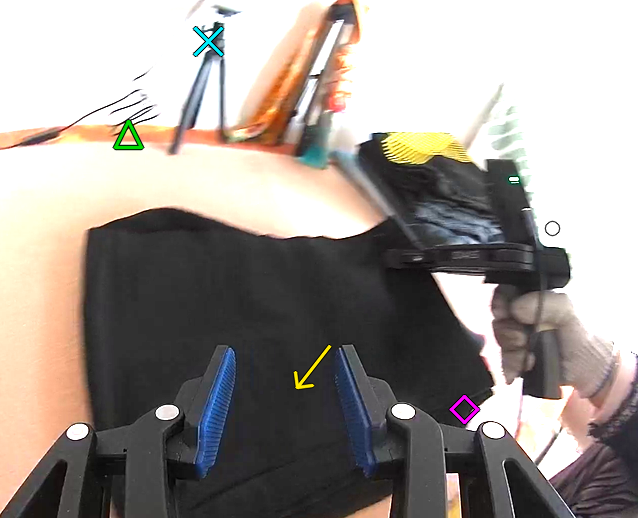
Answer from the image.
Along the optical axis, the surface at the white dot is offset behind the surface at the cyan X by 0.460 m.
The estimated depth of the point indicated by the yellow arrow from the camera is 0.181 m.
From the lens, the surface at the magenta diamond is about 0.203 m away.
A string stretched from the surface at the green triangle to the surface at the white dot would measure 1.073 m.
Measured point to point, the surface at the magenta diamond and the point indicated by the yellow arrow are 0.133 m apart.
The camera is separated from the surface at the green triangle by 0.369 m.
